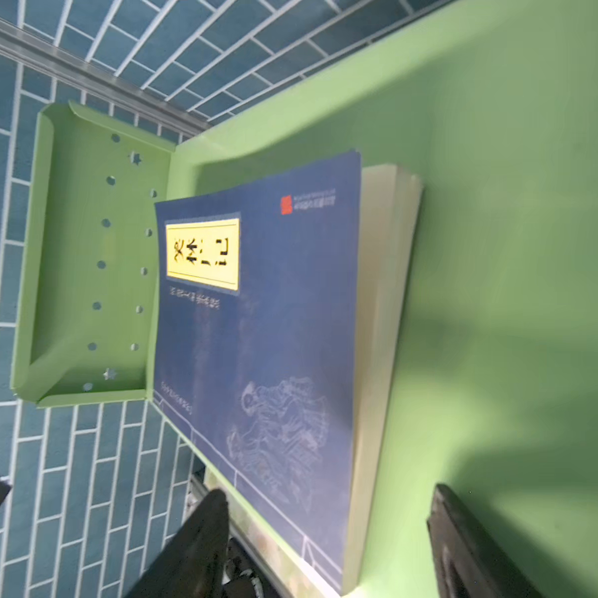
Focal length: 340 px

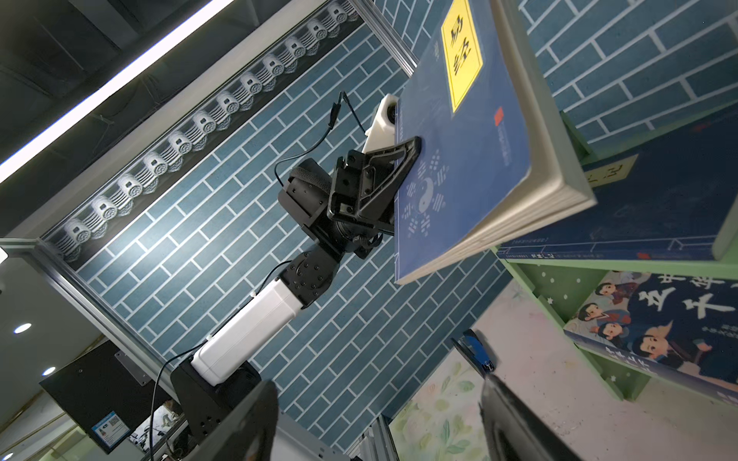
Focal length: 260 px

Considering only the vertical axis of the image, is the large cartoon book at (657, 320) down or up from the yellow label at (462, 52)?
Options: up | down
down
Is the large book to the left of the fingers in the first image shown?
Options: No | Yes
Yes
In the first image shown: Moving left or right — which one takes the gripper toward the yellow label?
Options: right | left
left
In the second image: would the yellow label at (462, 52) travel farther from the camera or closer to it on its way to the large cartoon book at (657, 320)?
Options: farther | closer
farther
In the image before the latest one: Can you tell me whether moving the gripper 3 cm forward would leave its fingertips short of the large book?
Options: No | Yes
Yes
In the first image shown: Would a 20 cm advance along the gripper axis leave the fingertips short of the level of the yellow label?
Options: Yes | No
No
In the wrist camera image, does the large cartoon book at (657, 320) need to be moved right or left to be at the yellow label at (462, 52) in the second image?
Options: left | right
left
